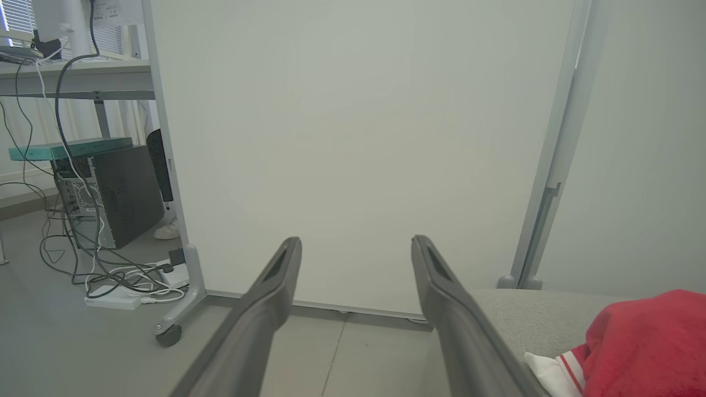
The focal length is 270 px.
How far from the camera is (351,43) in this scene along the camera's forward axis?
59.2cm

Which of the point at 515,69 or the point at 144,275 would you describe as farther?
the point at 144,275

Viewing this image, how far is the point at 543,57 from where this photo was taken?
57.1 cm

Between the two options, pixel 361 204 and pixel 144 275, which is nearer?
pixel 361 204

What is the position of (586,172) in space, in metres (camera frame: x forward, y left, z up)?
(0.632, -0.562, 0.061)

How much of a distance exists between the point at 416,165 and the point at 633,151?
497 millimetres

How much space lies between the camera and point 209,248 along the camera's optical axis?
0.827m

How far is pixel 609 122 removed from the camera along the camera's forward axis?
0.591 metres

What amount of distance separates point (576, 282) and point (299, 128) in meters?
0.849

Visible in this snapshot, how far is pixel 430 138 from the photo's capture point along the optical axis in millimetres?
653

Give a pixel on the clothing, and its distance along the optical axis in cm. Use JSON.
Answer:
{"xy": [645, 342], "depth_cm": 21.8}

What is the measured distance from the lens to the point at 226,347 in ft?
0.198

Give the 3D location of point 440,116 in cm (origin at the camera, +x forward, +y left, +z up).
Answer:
(63.4, -21.0, 19.2)

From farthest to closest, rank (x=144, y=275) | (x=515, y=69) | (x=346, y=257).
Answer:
(x=144, y=275)
(x=346, y=257)
(x=515, y=69)

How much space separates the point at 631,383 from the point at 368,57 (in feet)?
2.116

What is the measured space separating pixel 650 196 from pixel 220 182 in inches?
43.04

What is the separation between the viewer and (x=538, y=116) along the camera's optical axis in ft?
2.008

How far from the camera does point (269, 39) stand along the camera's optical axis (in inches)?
23.77
